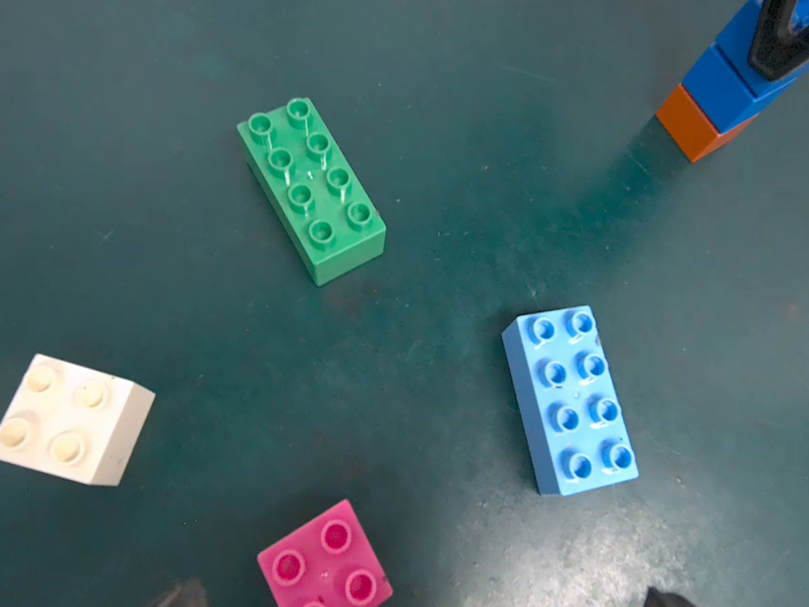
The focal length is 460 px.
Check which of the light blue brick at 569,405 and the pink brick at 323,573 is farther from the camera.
The light blue brick.

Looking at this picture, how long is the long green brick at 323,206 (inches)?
Approximately 2.6 in.

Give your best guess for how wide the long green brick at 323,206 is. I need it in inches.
Approximately 1.3 in.

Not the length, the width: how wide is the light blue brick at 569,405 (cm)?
Approximately 3.5 cm.

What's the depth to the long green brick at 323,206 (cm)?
Approximately 17.4 cm.

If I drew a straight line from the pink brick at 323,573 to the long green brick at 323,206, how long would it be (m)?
Approximately 0.121 m.

